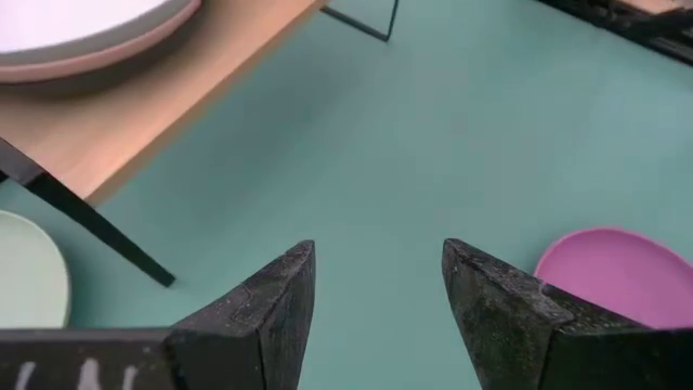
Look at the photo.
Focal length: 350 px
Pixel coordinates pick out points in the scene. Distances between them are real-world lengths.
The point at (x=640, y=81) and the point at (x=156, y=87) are 58 cm apart.
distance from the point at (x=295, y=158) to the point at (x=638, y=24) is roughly 53 cm
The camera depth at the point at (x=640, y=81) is 47 cm.
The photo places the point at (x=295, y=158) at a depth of 38 cm.
